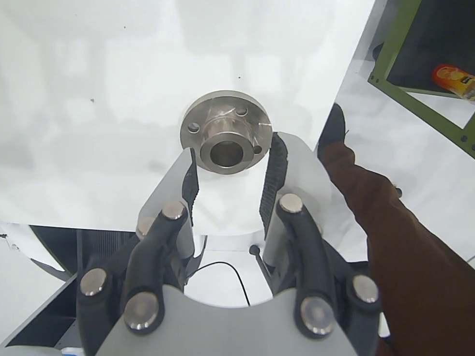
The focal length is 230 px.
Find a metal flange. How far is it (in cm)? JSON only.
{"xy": [223, 110], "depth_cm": 13.3}
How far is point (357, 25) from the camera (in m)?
0.111
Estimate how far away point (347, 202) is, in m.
0.705
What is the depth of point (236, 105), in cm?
13.2
